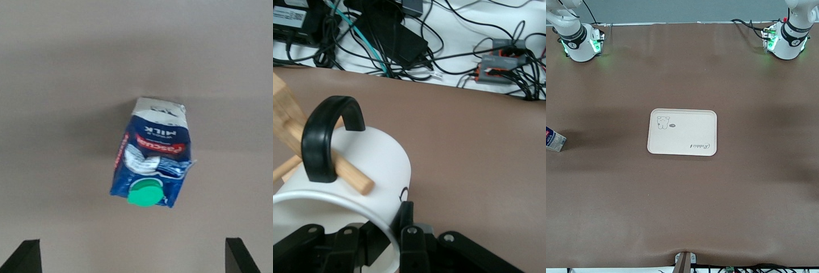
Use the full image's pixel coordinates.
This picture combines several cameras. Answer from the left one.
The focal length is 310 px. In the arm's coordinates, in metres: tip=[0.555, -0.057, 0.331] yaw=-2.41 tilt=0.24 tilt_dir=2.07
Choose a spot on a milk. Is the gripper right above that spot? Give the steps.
Milk: pixel (152, 163)
Where the gripper would land: (155, 102)
Offset right in the picture ≈ 0.002 m
Offset up in the picture ≈ -0.020 m
Picture right, in the arm's axes = (cos(yaw), sin(yaw)) = (cos(-2.41), sin(-2.41)) = (-0.744, -0.668)
Picture up, in the arm's axes = (-sin(yaw), cos(yaw)) = (0.668, -0.744)
Move = offset right × picture right + offset up × picture up = 0.002 × (-0.744, -0.668) + (-0.020) × (0.668, -0.744) = (-0.015, 0.014) m
New position = tip + move = (0.555, -0.057) + (-0.015, 0.014) = (0.540, -0.043) m
Length of the move = √((-0.015)² + 0.014²) = 0.021 m
Lined up (within 0.02 m)? 0.021 ≥ 0.02, so no
